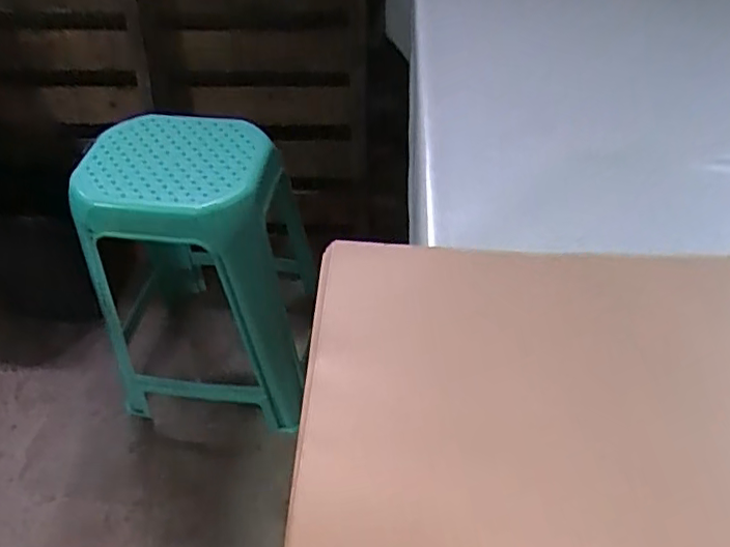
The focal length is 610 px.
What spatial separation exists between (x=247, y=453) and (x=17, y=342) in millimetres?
600

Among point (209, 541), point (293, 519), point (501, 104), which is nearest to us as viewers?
point (293, 519)

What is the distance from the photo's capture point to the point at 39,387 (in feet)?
4.44

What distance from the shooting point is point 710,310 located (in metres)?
0.46

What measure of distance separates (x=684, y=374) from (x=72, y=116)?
4.535ft

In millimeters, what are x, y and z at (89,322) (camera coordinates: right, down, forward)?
(-622, 111, 1380)

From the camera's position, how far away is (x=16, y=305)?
1357mm

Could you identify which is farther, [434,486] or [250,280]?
[250,280]

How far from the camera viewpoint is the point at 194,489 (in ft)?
3.92

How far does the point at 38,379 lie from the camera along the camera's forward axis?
4.493 feet

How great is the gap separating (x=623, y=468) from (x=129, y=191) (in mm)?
819

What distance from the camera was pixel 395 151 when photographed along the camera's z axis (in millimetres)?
1269

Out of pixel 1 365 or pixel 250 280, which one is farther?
pixel 1 365

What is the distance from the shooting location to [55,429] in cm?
130.0

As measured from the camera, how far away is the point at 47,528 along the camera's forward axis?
116.9 centimetres

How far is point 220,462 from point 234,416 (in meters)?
0.09

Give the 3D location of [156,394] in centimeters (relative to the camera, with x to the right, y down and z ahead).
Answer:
(-43.8, 25.3, 128.2)

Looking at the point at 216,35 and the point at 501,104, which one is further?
the point at 216,35

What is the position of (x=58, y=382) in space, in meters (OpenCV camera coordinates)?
(-0.679, 0.242, 1.354)

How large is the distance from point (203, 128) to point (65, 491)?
0.76 metres

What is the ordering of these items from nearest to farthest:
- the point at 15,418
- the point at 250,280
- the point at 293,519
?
the point at 293,519 → the point at 250,280 → the point at 15,418

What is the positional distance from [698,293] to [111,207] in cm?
83.3

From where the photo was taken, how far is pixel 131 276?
4.712 ft
